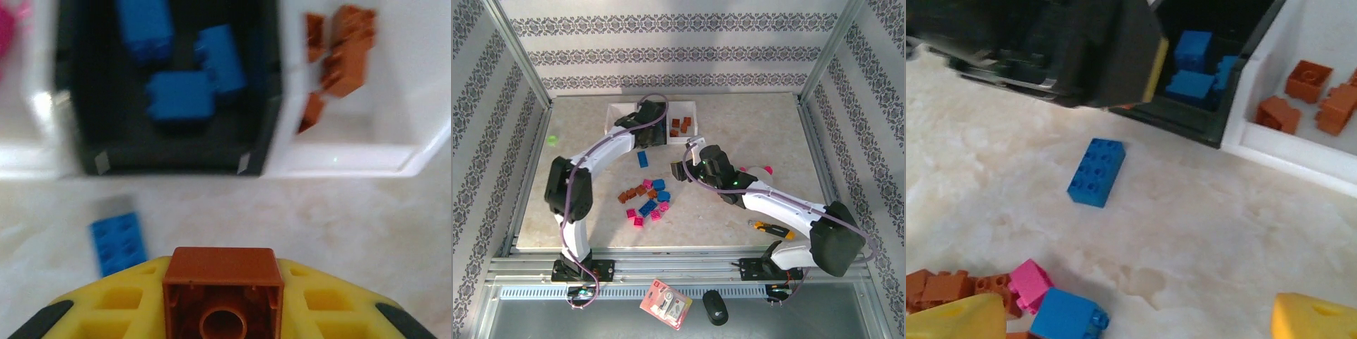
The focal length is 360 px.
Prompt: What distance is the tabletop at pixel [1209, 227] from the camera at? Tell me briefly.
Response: Estimated at 29.3cm.

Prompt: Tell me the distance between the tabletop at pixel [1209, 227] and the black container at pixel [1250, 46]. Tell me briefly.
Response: Best guess: 15.4cm.

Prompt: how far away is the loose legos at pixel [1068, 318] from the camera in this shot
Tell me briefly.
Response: It's roughly 24.1cm from the lens.

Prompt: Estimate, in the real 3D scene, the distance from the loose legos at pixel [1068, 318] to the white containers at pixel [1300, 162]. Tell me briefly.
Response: It comes to 20.5cm.

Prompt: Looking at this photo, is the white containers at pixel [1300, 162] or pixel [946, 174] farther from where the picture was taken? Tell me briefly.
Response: Pixel [946, 174], by depth.

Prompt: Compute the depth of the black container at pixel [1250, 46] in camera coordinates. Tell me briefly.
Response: Looks like 29.5cm.

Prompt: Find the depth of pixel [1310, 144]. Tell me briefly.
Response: It's 26.6cm away.

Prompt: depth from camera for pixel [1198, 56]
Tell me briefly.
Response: Its depth is about 36.8cm.

